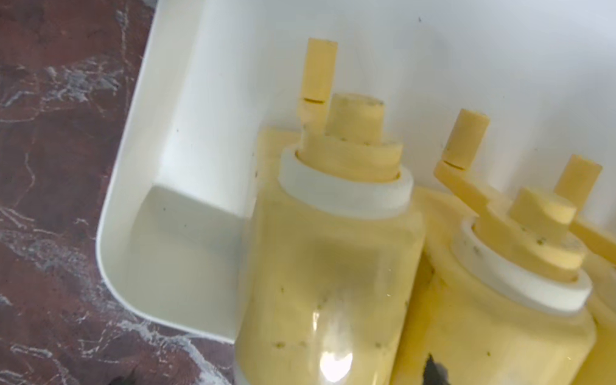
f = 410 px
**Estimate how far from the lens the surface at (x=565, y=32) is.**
17.0cm

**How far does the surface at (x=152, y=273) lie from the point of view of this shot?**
15.8cm

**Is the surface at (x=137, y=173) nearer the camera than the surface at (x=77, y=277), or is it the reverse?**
the surface at (x=137, y=173)

